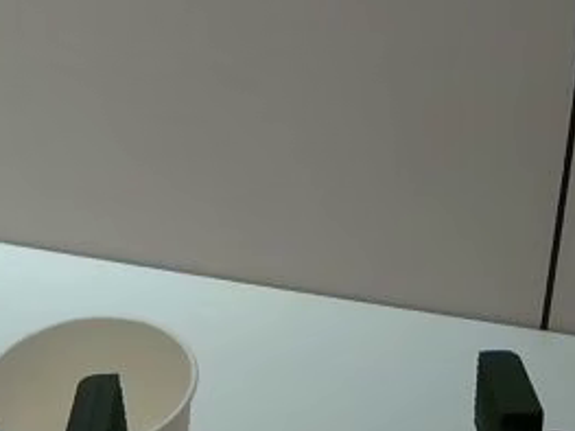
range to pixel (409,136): 540mm
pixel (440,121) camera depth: 528mm
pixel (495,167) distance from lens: 532mm
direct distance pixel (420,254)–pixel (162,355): 239mm
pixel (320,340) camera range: 568mm
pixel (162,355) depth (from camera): 391mm
